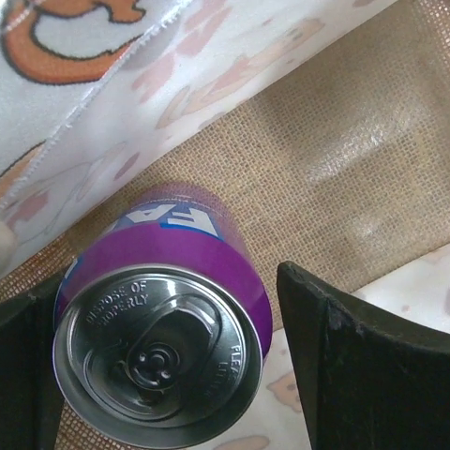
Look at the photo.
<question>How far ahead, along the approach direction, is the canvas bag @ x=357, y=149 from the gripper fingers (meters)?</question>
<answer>0.066</answer>
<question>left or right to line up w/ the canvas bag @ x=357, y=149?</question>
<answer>right</answer>
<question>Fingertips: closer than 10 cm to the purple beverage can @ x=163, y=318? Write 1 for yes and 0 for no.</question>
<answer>1</answer>
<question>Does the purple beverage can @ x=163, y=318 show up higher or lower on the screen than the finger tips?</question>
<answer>lower</answer>
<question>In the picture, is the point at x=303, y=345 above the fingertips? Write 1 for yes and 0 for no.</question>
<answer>0</answer>
